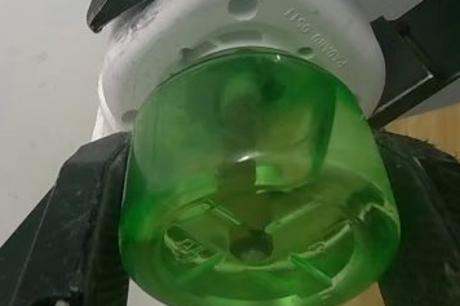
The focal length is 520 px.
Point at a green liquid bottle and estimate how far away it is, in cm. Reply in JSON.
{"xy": [253, 204], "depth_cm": 7.2}
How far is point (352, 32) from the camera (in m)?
0.092
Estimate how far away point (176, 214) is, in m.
0.071
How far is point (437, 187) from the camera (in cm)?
7.0
